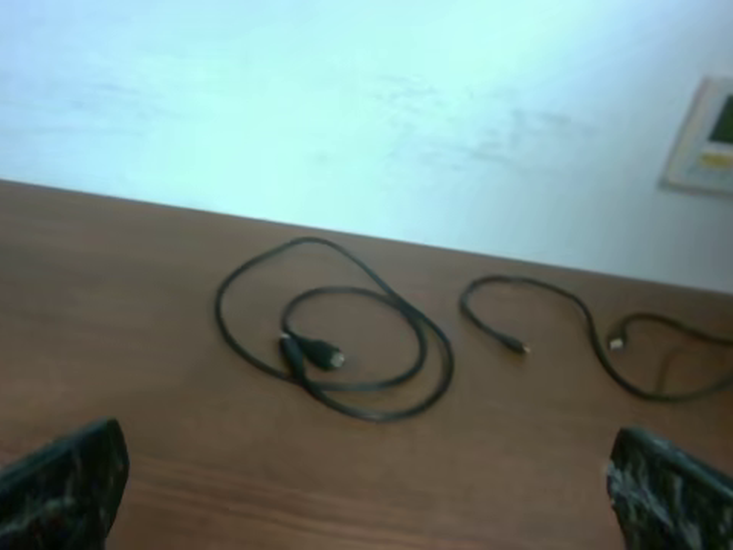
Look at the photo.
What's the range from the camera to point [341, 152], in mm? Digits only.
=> 617
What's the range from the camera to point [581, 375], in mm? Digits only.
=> 482
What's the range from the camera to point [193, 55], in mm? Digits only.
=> 574
